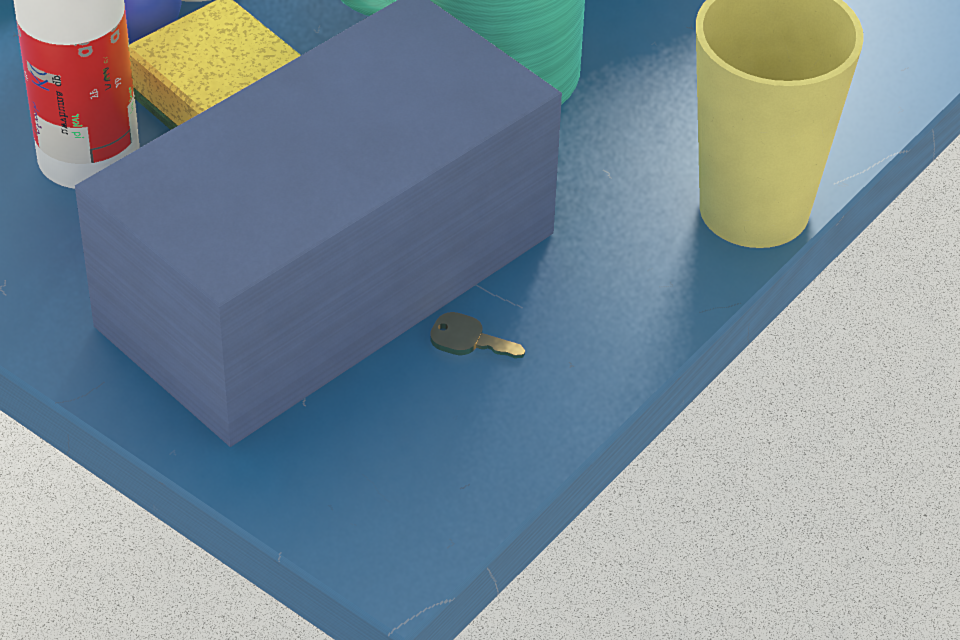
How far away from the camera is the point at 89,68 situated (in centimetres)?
102.5

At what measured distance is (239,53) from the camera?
1093 mm

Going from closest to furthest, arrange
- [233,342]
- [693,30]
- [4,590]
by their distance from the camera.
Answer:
[233,342] < [693,30] < [4,590]

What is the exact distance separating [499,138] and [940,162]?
141.2 centimetres

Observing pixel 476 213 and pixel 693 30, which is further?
pixel 693 30

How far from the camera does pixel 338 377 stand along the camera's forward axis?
3.284 ft

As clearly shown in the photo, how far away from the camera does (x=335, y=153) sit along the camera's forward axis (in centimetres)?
97.3

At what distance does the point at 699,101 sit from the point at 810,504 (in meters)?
1.07

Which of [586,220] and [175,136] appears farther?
[586,220]

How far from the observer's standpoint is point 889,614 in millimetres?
1969

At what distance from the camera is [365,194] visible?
957mm

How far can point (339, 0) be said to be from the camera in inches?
45.84

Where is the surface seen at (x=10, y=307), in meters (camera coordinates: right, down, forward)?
(-0.194, -0.005, 1.024)

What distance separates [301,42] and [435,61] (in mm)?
148

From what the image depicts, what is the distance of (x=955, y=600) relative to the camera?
1980mm

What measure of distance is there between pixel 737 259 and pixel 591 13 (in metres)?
0.17

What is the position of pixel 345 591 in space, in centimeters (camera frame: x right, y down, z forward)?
(-5.0, 10.1, 92.7)
